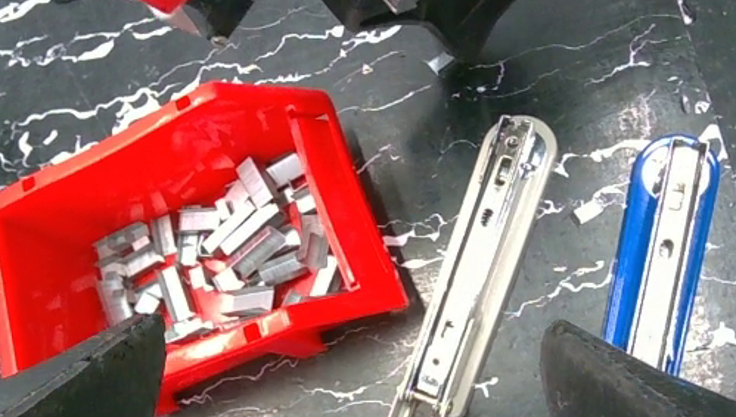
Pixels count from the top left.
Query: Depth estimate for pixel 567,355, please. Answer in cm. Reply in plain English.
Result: The depth of pixel 567,355 is 13.0 cm.
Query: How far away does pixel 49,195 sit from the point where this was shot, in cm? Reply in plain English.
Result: Measured from the camera, pixel 49,195 is 31.2 cm away.
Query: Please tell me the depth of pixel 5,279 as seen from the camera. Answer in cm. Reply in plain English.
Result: In this image, the depth of pixel 5,279 is roughly 29.8 cm.
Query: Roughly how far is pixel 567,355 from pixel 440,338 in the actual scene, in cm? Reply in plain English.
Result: The actual distance between pixel 567,355 and pixel 440,338 is close to 16.0 cm.
